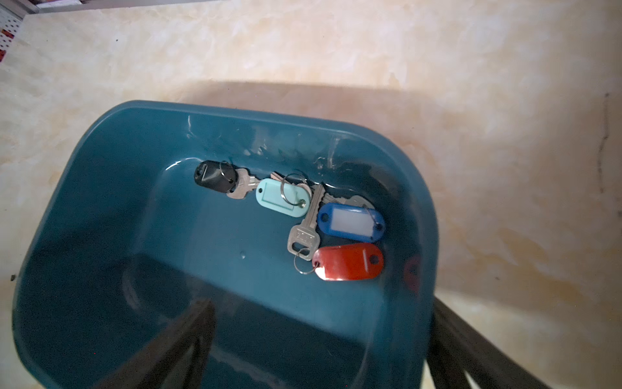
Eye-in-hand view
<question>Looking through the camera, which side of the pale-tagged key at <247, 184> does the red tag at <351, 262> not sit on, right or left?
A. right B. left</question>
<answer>B</answer>
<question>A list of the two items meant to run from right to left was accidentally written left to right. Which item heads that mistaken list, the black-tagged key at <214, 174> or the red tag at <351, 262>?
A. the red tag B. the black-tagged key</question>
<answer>B</answer>
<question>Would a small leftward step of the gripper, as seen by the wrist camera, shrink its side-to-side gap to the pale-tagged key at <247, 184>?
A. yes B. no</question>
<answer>A</answer>
